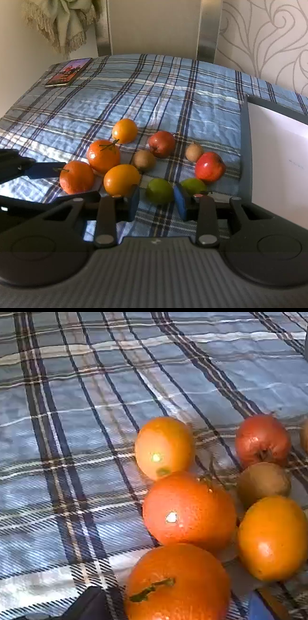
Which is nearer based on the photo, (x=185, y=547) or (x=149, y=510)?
(x=185, y=547)

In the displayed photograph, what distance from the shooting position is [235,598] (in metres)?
0.166

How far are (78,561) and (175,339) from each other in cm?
23.8

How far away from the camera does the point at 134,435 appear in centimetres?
25.3

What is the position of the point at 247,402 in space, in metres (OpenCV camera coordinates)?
(0.062, -0.043, 0.285)

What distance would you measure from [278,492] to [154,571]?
0.261ft

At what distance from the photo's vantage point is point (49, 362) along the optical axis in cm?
32.4

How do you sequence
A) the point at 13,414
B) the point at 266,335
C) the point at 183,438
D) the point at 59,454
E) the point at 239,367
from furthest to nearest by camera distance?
1. the point at 266,335
2. the point at 239,367
3. the point at 13,414
4. the point at 59,454
5. the point at 183,438

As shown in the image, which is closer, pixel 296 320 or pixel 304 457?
pixel 304 457

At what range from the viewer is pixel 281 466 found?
8.79 inches

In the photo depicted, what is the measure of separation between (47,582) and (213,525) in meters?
0.072

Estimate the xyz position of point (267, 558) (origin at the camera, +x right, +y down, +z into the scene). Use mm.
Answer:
(44, 36, 163)

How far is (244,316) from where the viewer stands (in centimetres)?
41.5

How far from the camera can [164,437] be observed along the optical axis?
0.210 m

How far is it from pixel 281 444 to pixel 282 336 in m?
0.208

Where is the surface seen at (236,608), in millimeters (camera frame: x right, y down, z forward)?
(32, 56, 163)

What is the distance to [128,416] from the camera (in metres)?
0.267

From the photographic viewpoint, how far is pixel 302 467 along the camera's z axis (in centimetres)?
23.3

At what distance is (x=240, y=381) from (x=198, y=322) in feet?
0.373

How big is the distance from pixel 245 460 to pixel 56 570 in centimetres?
11.0

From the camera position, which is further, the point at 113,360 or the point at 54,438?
the point at 113,360

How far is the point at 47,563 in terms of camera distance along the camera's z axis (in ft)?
0.589

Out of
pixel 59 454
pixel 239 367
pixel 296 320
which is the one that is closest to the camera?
pixel 59 454
